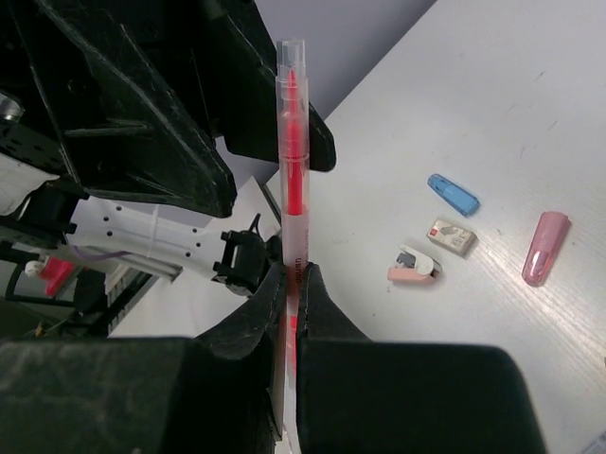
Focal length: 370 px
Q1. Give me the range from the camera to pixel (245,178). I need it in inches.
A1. 32.9 in.

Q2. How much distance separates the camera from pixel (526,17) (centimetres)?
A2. 55.1 cm.

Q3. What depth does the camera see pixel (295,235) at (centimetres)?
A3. 13.0 cm.

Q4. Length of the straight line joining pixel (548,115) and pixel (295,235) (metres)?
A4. 0.482 m.

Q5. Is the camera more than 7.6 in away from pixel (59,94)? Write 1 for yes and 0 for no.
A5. 0

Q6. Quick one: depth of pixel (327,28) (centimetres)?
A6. 70.5 cm.

